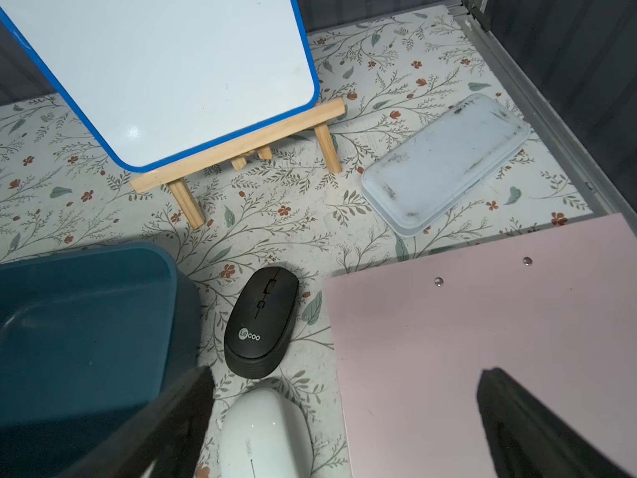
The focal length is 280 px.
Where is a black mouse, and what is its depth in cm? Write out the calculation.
Pixel: (261, 320)
Edges: (232, 312), (291, 332)
Span in pixels = √((291 - 232)² + (332 - 312)²) = 62 px
True span ≈ 6.0 cm
Depth = focal length × true span / span in pixels = 280 × 6.0 / 62 = 27.1 cm
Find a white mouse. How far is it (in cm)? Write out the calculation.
Pixel: (264, 445)
Edges: (221, 433), (308, 433)
Span in pixels = 308 - 221 = 87 px
True span ≈ 7.0 cm
Depth = focal length × true span / span in pixels = 280 × 7.0 / 87 = 22.5 cm
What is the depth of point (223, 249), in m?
0.33
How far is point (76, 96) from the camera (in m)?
0.23
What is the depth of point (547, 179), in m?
0.34
